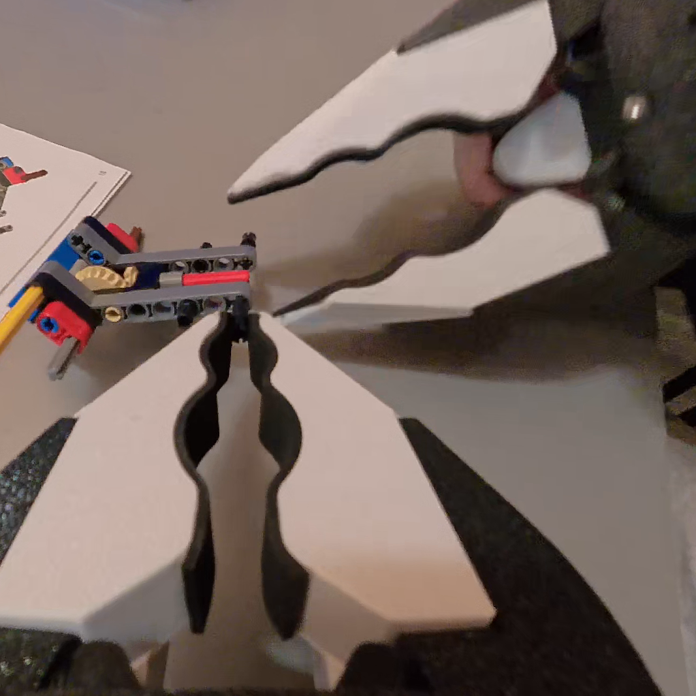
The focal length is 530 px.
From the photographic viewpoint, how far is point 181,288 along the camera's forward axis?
0.158 meters

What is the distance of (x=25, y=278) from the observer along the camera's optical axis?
0.596ft

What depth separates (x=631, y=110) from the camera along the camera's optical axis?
0.166 meters

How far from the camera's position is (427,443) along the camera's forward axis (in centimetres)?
9.5

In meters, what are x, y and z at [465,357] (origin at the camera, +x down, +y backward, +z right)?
(0.005, -0.228, 0.044)

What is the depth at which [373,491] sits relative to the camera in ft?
0.273

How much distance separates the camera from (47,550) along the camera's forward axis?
6.4 centimetres

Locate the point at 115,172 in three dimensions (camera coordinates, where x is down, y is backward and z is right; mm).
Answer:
(-79, -225, -106)

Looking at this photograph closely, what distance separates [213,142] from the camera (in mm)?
258

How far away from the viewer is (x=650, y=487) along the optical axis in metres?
0.219

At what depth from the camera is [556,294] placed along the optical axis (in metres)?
0.179
